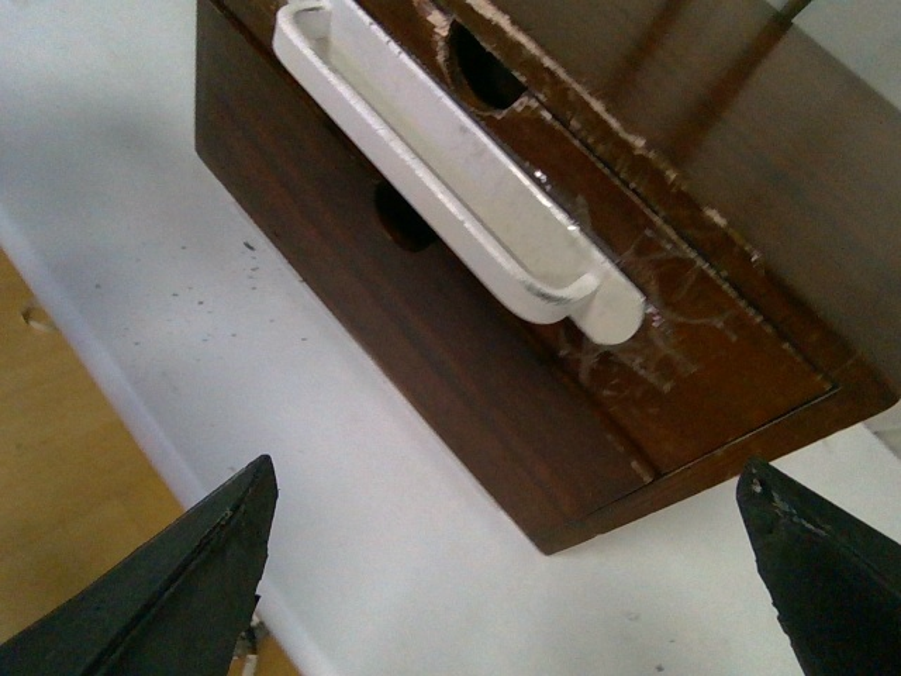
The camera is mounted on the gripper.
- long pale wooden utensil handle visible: No
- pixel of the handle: (x=451, y=169)
